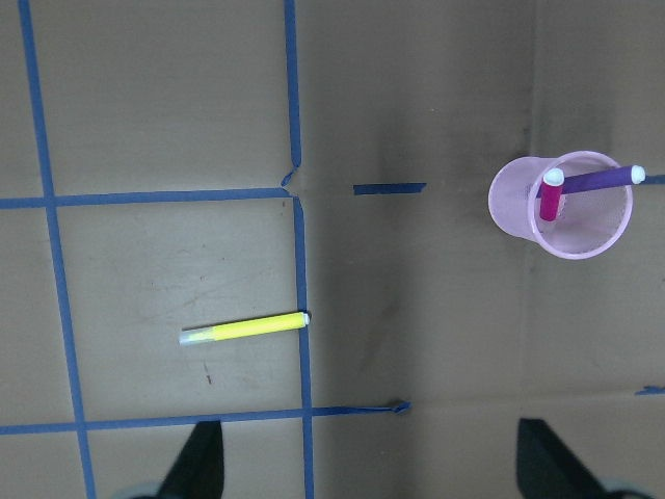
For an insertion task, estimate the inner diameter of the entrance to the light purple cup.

3.3 inches.

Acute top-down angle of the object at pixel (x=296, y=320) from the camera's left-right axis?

8 deg.

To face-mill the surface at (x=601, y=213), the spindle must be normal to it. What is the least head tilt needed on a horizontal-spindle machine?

4 deg.

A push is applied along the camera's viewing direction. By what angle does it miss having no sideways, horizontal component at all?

11 deg.

